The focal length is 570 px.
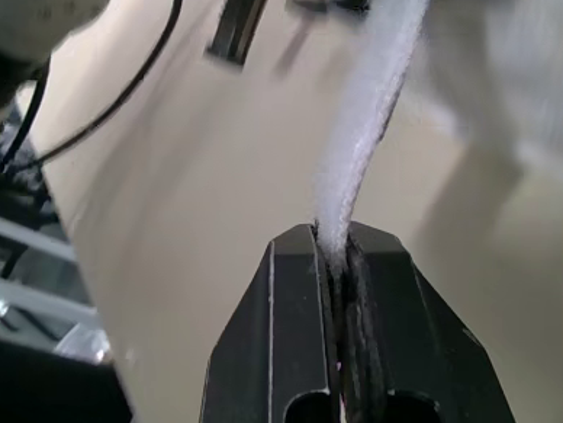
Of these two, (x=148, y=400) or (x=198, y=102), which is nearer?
(x=148, y=400)

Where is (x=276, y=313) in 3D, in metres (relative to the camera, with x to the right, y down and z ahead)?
(-0.001, 0.013, 0.071)

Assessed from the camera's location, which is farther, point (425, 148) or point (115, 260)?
point (115, 260)

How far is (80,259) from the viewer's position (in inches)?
11.72

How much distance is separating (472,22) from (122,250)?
0.210m

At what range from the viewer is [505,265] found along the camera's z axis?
0.387 ft

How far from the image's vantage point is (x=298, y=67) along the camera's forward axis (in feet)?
0.686

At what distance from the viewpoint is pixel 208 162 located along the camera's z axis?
0.770 ft

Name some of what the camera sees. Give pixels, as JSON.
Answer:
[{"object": "white strap", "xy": [377, 95]}, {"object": "beige table", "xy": [212, 198]}]

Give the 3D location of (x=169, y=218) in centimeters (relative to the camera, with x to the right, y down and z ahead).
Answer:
(-4.7, 0.3, 24.1)

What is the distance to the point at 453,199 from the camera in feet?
0.443

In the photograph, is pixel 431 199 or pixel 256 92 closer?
pixel 431 199

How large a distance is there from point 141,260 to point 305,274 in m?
0.180

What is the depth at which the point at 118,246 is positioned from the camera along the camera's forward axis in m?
0.268

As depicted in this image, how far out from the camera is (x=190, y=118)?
0.868 feet

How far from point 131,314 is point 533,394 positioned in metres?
0.169

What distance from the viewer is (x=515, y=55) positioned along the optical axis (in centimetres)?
8.5

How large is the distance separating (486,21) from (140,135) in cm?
24.4
